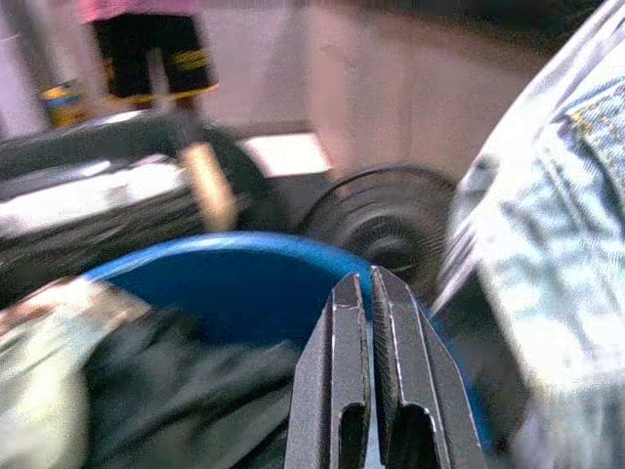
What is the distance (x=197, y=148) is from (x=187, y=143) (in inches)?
0.49

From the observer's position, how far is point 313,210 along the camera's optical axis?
2.094ft

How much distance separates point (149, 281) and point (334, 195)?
364mm

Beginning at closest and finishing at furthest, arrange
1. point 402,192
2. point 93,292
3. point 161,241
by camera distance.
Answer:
point 93,292
point 161,241
point 402,192

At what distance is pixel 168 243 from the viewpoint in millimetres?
355

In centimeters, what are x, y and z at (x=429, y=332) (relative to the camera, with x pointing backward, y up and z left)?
(-8.3, -2.1, -2.4)

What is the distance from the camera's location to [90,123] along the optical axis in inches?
15.03

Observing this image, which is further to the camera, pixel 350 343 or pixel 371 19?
pixel 371 19

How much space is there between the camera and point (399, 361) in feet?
0.246

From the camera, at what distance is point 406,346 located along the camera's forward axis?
7.8 centimetres

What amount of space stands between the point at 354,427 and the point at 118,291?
0.962 feet

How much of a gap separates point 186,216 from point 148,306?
0.088 m

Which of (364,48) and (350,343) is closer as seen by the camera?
(350,343)

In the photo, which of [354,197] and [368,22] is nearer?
[354,197]

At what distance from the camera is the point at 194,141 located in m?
0.400

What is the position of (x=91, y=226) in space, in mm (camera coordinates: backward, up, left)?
(-335, 5, 190)

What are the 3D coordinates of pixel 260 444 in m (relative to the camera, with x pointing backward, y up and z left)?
(-0.193, -0.103, 0.027)

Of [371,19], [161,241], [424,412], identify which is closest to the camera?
[424,412]

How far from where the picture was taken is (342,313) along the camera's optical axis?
3.50 inches

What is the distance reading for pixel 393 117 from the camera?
87.0cm

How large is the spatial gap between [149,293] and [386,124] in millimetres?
711

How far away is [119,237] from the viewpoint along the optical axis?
34.1 cm
